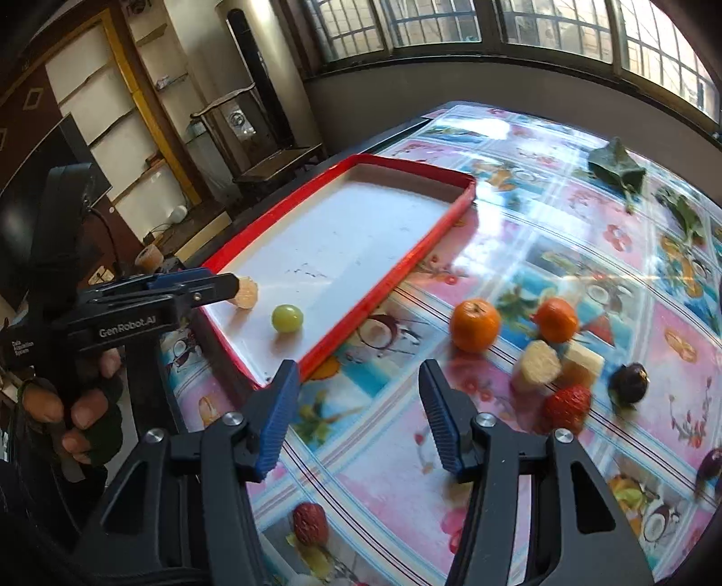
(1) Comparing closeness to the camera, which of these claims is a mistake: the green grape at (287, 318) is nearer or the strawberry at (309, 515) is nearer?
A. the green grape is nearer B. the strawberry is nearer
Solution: A. the green grape is nearer
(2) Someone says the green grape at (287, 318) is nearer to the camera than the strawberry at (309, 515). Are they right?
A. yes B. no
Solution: B. no
